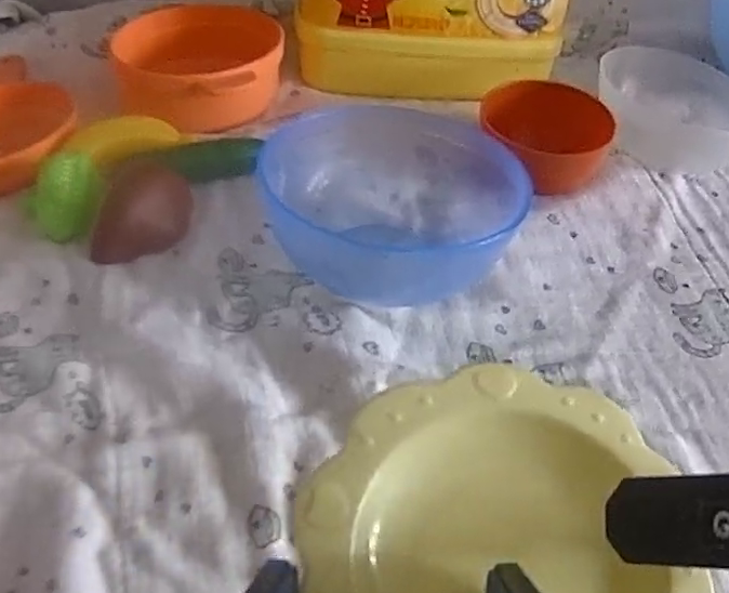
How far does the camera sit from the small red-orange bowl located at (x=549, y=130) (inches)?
Approximately 15.4 inches.
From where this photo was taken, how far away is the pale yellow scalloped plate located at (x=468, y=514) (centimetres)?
17.2 centimetres, roughly.
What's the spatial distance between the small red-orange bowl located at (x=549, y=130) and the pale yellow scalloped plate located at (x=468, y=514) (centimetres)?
Just about 26.6 centimetres.
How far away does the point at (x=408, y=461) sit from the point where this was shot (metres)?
0.173 metres.
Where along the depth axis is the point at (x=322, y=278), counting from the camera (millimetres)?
Estimated at 294 millimetres.
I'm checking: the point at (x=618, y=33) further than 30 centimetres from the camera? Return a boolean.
True
